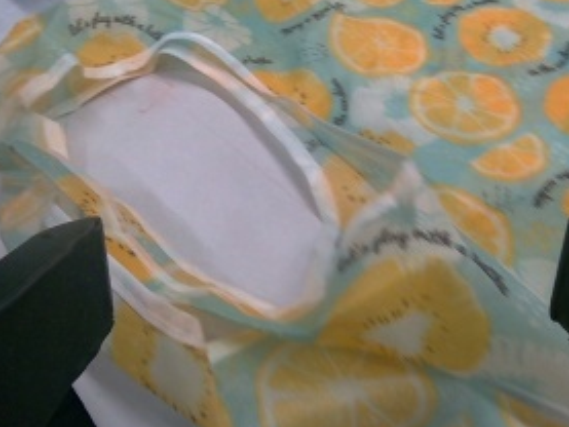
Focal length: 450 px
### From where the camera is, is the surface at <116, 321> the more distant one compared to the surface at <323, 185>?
no

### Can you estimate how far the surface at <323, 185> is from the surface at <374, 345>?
About 7.6 centimeters, straight-line.

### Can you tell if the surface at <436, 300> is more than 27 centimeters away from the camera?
no

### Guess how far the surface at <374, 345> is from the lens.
That's 12.4 centimeters.

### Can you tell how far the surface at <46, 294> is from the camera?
It's roughly 6.8 centimeters from the lens.

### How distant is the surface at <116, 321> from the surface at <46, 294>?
Just about 5.9 centimeters.

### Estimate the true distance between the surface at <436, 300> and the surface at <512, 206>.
That's roughly 7.5 centimeters.

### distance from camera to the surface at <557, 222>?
It's 16.2 centimeters away.

